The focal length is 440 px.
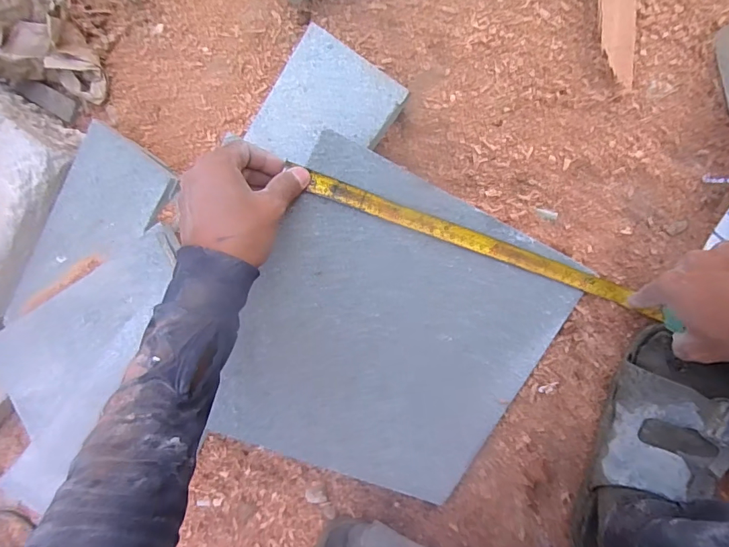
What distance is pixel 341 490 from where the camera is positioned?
0.54 metres

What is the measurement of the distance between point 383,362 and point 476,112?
0.879ft

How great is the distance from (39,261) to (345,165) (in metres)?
0.43

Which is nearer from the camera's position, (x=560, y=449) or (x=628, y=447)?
(x=628, y=447)

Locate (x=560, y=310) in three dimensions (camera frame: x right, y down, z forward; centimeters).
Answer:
(19.2, 3.7, 42.9)

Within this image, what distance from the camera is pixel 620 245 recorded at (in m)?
0.43

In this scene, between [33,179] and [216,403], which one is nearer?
[216,403]

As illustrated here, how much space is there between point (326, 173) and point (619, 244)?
0.30 meters

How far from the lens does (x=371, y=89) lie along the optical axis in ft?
1.31

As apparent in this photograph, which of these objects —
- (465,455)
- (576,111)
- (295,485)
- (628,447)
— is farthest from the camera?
(295,485)

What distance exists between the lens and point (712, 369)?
38.7 cm

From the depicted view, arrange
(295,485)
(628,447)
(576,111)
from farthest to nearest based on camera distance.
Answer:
(295,485)
(576,111)
(628,447)

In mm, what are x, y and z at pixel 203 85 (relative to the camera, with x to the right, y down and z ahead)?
(-196, -229, 533)

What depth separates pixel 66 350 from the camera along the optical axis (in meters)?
0.52

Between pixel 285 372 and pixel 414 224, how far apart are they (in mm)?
189

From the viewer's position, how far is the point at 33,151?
49.6cm

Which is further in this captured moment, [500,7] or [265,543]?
[265,543]

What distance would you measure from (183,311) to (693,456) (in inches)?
17.13

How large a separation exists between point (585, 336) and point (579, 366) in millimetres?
33

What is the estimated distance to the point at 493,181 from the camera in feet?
1.47

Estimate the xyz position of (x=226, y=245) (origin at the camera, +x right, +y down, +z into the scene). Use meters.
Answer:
(-0.087, -0.018, 0.276)

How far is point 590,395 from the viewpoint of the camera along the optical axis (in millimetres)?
453

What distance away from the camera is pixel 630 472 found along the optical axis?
0.38 metres
